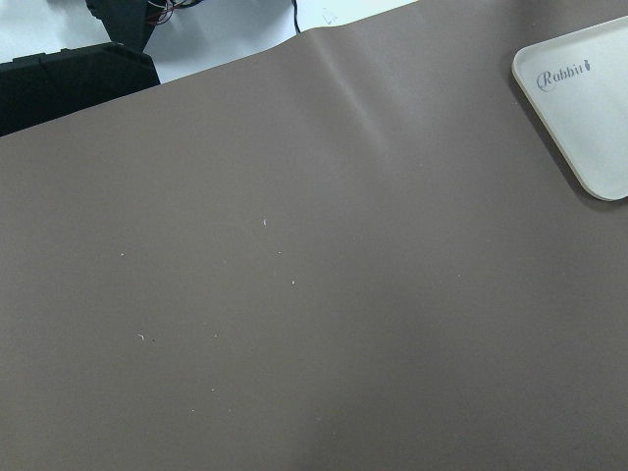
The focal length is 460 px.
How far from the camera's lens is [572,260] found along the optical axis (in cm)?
50.4

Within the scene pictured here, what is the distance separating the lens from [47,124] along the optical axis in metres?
0.495

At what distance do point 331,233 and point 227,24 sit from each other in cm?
40.2

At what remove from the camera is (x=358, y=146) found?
52.3 centimetres

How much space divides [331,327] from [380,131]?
0.234m

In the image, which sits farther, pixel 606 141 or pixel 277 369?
pixel 606 141

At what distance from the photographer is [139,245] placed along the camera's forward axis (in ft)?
1.524

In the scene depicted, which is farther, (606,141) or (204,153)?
(606,141)

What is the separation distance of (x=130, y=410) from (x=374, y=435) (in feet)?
0.744

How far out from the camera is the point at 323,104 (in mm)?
536

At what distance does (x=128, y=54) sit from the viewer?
1.632 ft

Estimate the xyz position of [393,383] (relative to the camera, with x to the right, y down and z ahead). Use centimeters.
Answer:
(7.8, 14.2, 44.6)

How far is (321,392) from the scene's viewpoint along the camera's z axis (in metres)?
0.437

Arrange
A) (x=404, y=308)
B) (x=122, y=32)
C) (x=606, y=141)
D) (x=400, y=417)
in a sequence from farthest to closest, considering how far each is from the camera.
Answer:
(x=122, y=32) > (x=606, y=141) > (x=404, y=308) > (x=400, y=417)

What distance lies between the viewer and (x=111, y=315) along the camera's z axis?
0.441 metres

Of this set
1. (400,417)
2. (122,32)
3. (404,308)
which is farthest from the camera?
(122,32)

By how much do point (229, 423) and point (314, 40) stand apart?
0.444m

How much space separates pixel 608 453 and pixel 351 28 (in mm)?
548

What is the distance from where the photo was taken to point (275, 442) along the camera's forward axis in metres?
0.420

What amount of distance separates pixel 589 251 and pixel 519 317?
118 mm

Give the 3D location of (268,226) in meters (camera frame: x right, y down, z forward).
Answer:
(-0.049, -0.013, 0.484)

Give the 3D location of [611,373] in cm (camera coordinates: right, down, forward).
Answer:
(30.7, 14.0, 46.9)

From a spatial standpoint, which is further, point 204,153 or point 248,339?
point 204,153
